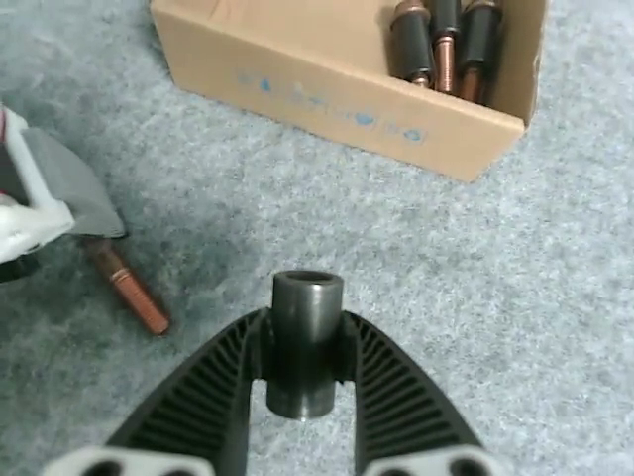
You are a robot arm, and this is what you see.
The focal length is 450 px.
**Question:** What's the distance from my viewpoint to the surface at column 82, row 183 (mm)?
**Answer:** 141

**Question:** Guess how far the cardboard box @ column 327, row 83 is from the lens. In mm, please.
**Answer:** 178

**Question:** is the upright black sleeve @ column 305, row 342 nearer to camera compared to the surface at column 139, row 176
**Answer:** Yes

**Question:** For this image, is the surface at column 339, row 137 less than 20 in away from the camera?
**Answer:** Yes

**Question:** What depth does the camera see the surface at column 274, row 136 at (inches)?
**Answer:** 8.4

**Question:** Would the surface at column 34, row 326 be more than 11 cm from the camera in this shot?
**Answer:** Yes

